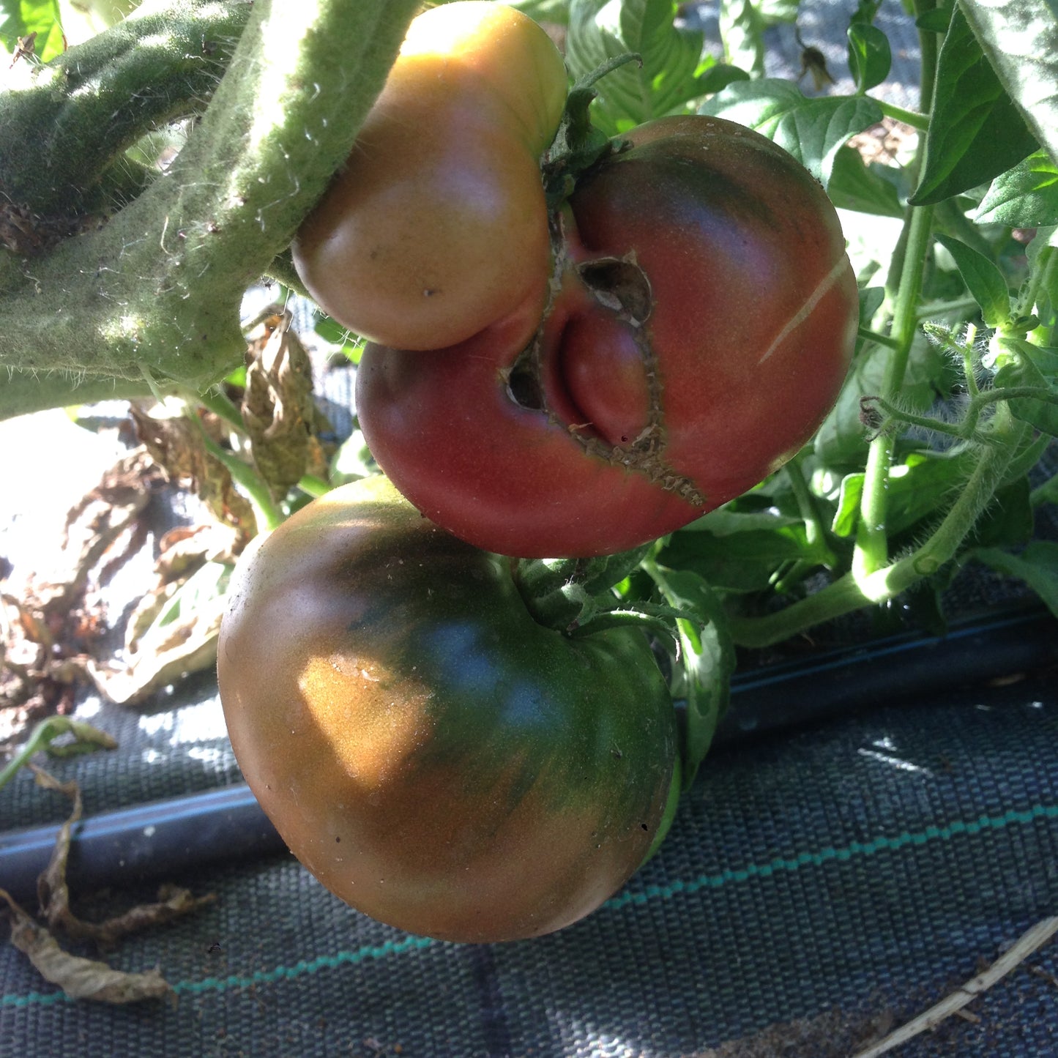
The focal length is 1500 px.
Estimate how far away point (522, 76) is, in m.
0.236
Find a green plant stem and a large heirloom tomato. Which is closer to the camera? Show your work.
Green plant stem: pixel (894, 381), depth: about 36.4 cm
Large heirloom tomato: pixel (632, 354), depth: about 25.0 cm
Comparison: 25.0 < 36.4
Closer: large heirloom tomato
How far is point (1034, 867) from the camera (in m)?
0.398
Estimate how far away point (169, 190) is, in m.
0.232
